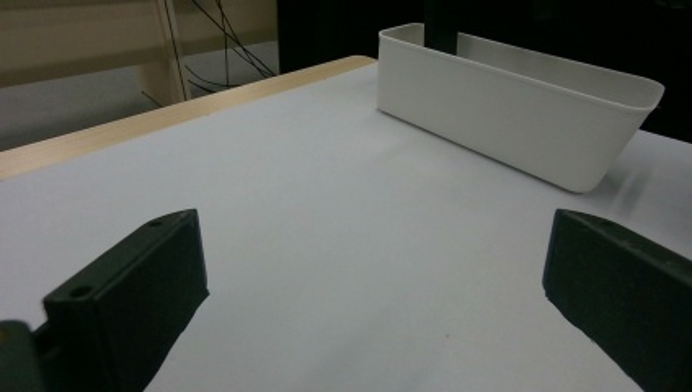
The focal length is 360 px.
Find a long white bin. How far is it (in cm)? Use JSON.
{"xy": [549, 111], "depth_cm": 32.1}
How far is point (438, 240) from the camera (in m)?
0.285
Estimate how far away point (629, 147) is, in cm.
44.0
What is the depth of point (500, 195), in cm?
34.1
